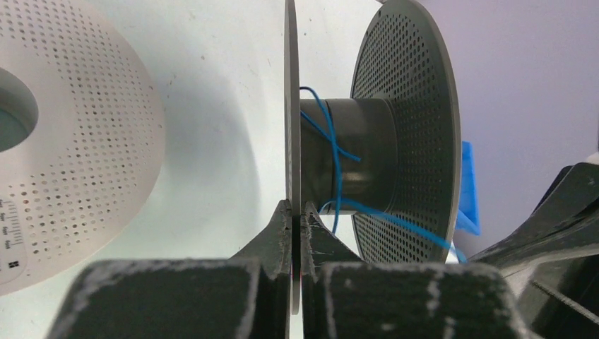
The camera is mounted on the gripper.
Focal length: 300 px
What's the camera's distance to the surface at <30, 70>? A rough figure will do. Approximately 18 centimetres.
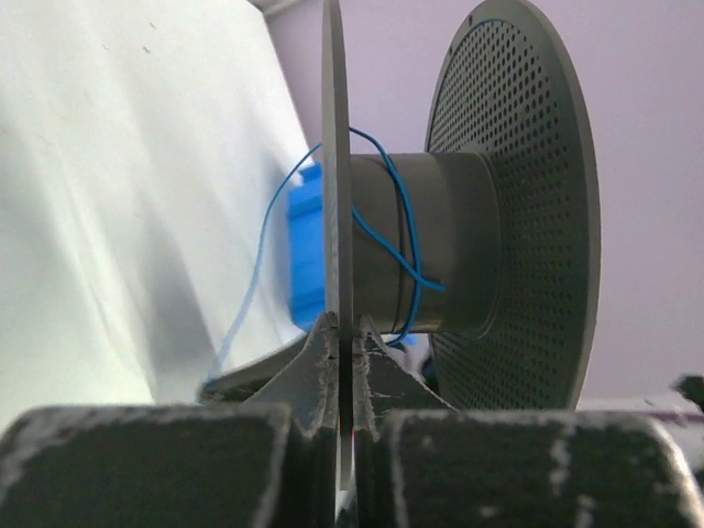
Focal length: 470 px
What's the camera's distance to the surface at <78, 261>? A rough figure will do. Approximately 32 centimetres.
